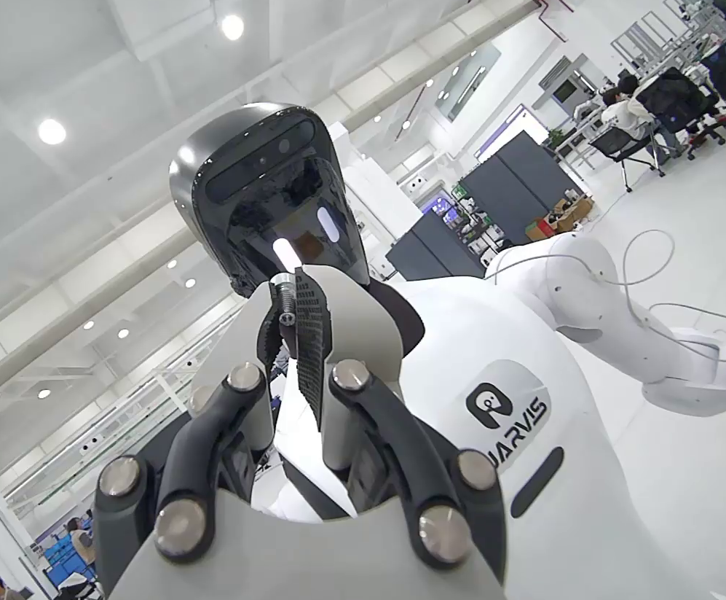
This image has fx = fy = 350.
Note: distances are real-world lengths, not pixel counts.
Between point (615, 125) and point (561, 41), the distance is 3.87 m.
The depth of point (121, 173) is 3.64 m.
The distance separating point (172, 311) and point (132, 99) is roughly 3.60 m.
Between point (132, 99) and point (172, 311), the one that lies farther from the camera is point (172, 311).
